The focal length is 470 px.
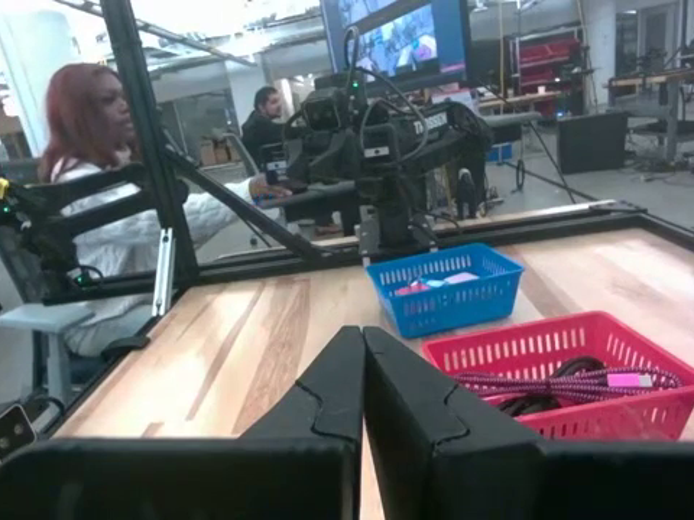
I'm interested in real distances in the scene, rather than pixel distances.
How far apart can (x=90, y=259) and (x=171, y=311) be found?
10.35 inches

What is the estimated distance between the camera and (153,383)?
502 millimetres

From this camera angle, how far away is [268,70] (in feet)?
12.578

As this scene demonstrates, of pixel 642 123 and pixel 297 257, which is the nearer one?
pixel 297 257

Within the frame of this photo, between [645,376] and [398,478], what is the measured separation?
0.312 metres

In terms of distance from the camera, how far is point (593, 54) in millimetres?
3845

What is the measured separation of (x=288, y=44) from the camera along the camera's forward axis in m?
3.784

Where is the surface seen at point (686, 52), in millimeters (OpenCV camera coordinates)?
(2506, -1541, 3633)

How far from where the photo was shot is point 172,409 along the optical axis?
1.470ft

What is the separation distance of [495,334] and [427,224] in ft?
1.328

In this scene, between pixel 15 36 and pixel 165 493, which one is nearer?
pixel 165 493

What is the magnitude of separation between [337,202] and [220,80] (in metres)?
3.118

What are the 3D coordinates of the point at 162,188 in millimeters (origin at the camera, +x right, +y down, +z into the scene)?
(-295, -114, 730)

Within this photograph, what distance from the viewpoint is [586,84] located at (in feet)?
12.578

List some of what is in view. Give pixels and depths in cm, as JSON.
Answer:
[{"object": "table", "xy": [243, 340], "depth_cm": 57.0}]

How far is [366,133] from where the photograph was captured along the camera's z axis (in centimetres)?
58.3

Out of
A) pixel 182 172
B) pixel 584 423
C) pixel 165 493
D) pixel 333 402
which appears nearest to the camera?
pixel 165 493

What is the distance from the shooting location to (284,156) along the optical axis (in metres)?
0.632
